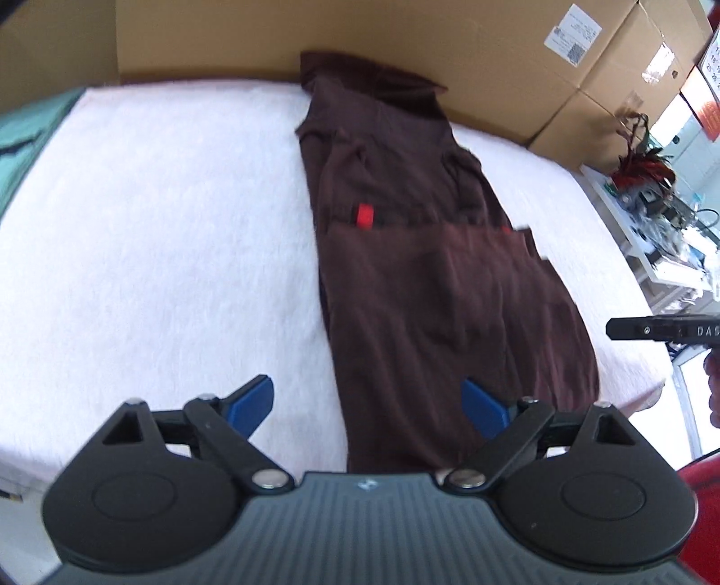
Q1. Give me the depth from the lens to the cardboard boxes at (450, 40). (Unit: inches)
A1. 13.0 inches

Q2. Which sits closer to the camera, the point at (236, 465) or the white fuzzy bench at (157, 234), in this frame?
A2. the point at (236, 465)

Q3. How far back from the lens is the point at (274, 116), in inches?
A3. 12.9 inches

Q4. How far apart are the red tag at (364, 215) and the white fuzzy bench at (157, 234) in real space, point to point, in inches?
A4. 6.3 inches

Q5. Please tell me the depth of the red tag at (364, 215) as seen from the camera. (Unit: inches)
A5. 9.7 inches

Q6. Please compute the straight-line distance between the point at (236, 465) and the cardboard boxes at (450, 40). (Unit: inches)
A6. 18.8 inches

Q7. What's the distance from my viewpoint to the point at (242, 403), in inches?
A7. 4.1 inches

